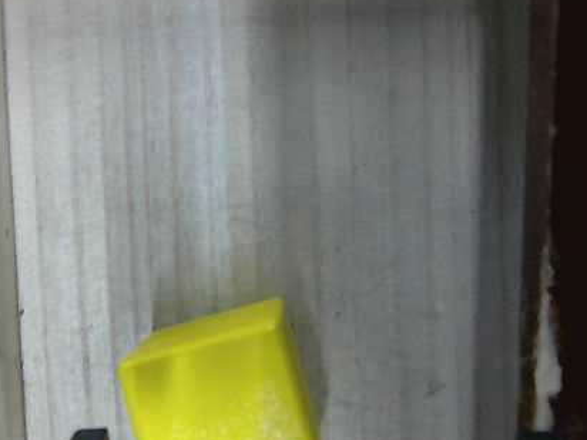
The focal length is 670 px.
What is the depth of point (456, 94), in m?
0.229
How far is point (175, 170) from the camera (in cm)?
23.4
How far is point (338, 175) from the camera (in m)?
0.233
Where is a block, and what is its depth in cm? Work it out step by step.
Position in the image: (217, 395)
Edges: (137, 439), (308, 392)
Span in the image = √((308 − 137)² + (439 − 392)²) = 177 px
Actual span ≈ 5.1 cm
Distance from the camera = focal length × actual span / span in the image = 670 × 5.1 / 177 = 19.3 cm
